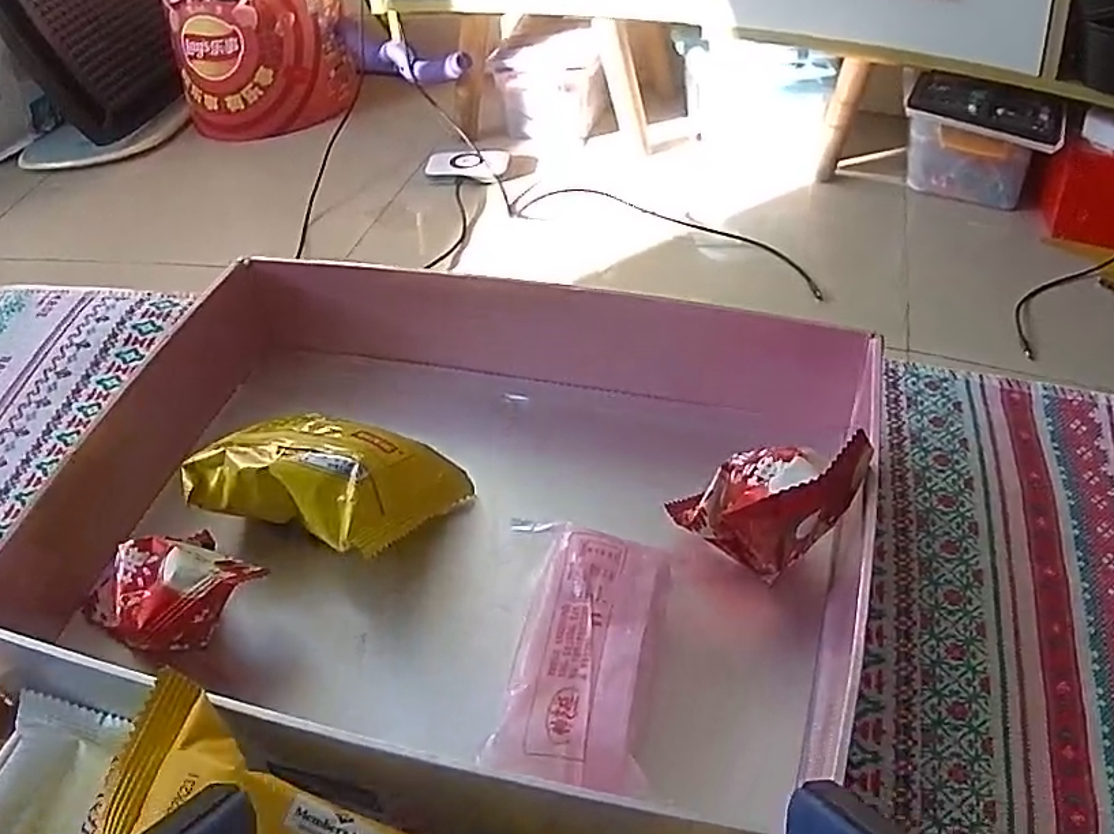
- range the pink box @ (359,679) to the gold packet @ (359,488): 58 millimetres.
- sensor-to-pink box distance: 304 millimetres.
